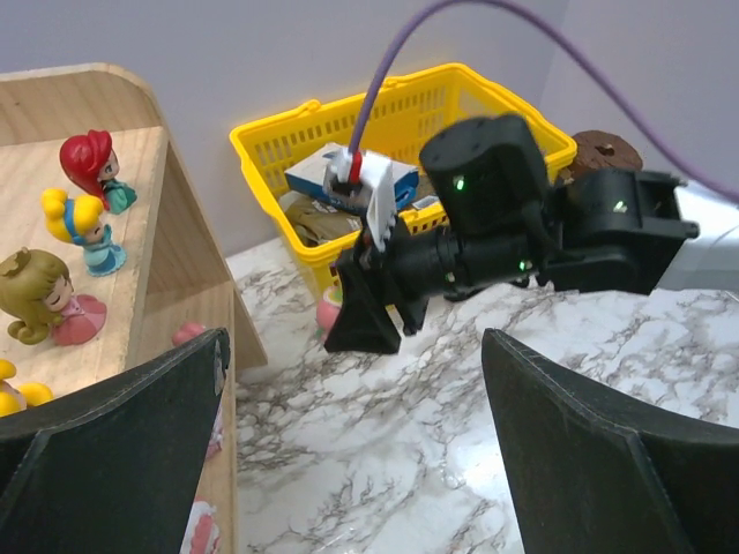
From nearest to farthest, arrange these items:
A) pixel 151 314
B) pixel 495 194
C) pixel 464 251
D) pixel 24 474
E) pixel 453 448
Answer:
1. pixel 24 474
2. pixel 495 194
3. pixel 464 251
4. pixel 151 314
5. pixel 453 448

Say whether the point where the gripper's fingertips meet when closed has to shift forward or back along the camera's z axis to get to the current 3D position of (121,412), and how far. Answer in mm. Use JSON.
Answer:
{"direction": "back", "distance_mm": 61}

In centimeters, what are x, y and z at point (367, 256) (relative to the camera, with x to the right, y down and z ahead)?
(-0.4, -1.9, 33.9)

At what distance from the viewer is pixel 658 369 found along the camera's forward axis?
27.25 inches

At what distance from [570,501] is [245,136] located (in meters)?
0.735

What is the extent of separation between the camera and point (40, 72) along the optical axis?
0.344 m

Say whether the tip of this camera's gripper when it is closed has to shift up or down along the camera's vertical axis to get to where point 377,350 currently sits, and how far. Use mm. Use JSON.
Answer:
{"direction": "down", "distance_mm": 40}

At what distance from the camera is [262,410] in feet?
2.212

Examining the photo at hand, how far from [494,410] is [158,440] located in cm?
9.2

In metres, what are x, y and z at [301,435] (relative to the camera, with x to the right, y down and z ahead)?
(-0.101, 0.220, 0.648)

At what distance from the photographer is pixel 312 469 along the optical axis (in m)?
0.618

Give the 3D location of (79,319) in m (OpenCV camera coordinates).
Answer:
(-0.162, 0.020, 0.248)

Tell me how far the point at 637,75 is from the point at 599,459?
3.126ft

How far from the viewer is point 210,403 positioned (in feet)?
0.445

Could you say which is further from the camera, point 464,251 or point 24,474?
point 464,251

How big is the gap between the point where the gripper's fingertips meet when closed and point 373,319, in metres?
0.223

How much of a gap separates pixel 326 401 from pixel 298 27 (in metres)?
0.561

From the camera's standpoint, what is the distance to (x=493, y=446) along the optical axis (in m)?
0.629

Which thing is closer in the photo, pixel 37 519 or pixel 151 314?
pixel 37 519

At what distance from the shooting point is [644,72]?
79.8 cm

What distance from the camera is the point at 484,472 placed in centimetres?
60.7

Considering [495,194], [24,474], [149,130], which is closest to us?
[24,474]

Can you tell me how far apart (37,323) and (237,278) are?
24.03 inches

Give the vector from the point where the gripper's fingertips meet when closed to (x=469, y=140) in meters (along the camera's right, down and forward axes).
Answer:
(0.066, -0.107, 0.131)

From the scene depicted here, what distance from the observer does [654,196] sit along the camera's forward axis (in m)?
0.293

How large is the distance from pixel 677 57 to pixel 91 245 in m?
0.893

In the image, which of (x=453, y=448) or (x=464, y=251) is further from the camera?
(x=453, y=448)
